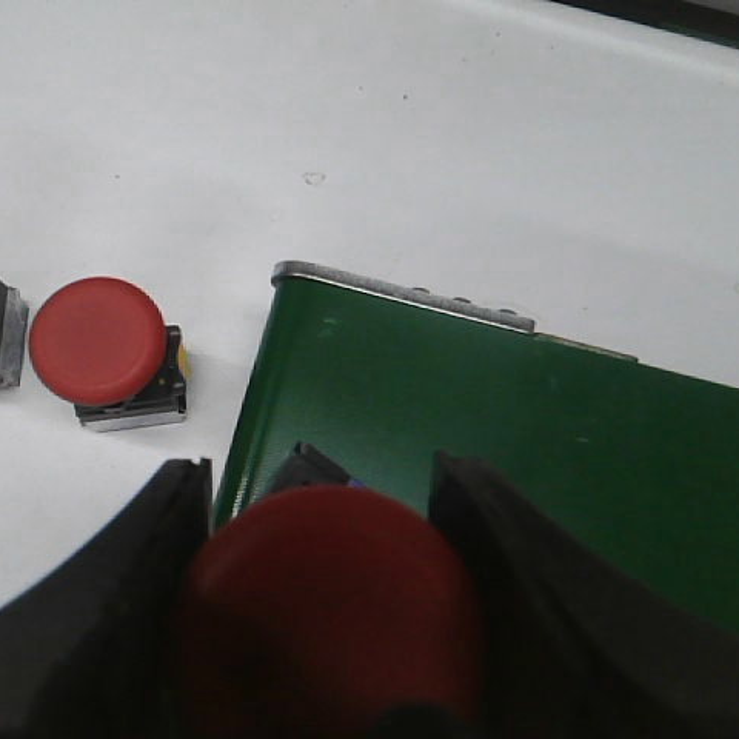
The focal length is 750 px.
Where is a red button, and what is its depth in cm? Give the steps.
Location: (333, 608)
Opposite edges: (185, 611), (471, 611)
Size in the image = 471 - 185 = 286 px
Physical size: about 3.6 cm
Depth = focal length * physical size / size in the image = 750 * 3.6 / 286 = 9.4 cm
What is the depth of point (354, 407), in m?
0.221
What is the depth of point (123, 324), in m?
0.221
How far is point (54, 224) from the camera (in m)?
0.308
